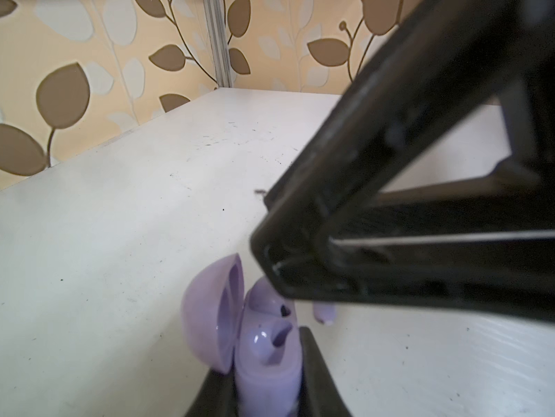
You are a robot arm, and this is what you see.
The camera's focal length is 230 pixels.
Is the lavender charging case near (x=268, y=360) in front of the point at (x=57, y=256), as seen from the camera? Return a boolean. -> true
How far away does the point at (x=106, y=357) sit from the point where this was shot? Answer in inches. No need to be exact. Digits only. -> 6
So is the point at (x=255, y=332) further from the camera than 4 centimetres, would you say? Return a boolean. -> true
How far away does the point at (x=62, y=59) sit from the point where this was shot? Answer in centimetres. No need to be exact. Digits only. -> 39
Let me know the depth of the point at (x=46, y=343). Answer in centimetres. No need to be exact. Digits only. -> 17
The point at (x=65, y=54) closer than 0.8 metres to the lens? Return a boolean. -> true
